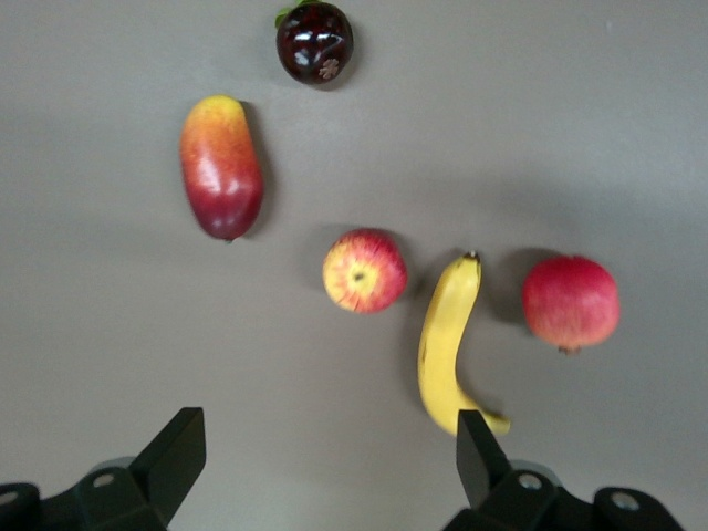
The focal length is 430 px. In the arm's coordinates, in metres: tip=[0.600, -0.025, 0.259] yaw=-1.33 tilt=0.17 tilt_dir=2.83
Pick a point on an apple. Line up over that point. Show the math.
Apple: pixel (365, 273)
Spot straight below the gripper: (365, 290)
Offset right in the picture ≈ 0.000 m
Offset up in the picture ≈ 0.014 m
Picture right, in the arm's axes = (cos(yaw), sin(yaw)) = (cos(-1.33), sin(-1.33)) = (0.238, -0.971)
Picture up, in the arm's axes = (-sin(yaw), cos(yaw)) = (0.971, 0.238)
Move = offset right * picture right + offset up * picture up = 0.000 * (0.238, -0.971) + 0.014 * (0.971, 0.238) = (0.014, 0.003) m
Goal = tip + move = (0.600, -0.025) + (0.014, 0.003) = (0.614, -0.022) m
Distance to move = sqrt(0.014^2 + 0.003^2) = 0.014 m
Lined up already (within 0.02 m)? 0.014 < 0.02, so yes
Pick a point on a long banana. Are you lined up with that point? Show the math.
Long banana: pixel (456, 292)
Spot straight below the gripper: (365, 290)
Offset right in the picture ≈ 0.078 m
Offset up in the picture ≈ -0.010 m
Picture right, in the arm's axes = (cos(yaw), sin(yaw)) = (cos(-1.33), sin(-1.33)) = (0.238, -0.971)
Picture up, in the arm's axes = (-sin(yaw), cos(yaw)) = (0.971, 0.238)
Move = offset right * picture right + offset up * picture up = 0.078 * (0.238, -0.971) + (-0.010) * (0.971, 0.238) = (0.009, -0.078) m
Goal = tip + move = (0.600, -0.025) + (0.009, -0.078) = (0.609, -0.103) m
Distance to move = sqrt(0.009^2 + (-0.078)^2) = 0.079 m
Lined up (within 0.02 m)? 0.079 >= 0.02, so no
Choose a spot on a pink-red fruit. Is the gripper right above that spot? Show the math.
Pink-red fruit: pixel (569, 293)
Spot straight below the gripper: (365, 290)
Offset right in the picture ≈ 0.161 m
Offset up in the picture ≈ 0.000 m
Picture right, in the arm's axes = (cos(yaw), sin(yaw)) = (cos(-1.33), sin(-1.33)) = (0.238, -0.971)
Picture up, in the arm's axes = (-sin(yaw), cos(yaw)) = (0.971, 0.238)
Move = offset right * picture right + offset up * picture up = 0.161 * (0.238, -0.971) + 0.000 * (0.971, 0.238) = (0.038, -0.156) m
Goal = tip + move = (0.600, -0.025) + (0.038, -0.156) = (0.638, -0.181) m
Distance to move = sqrt(0.038^2 + (-0.156)^2) = 0.161 m
Lined up (within 0.02 m)? 0.161 >= 0.02, so no
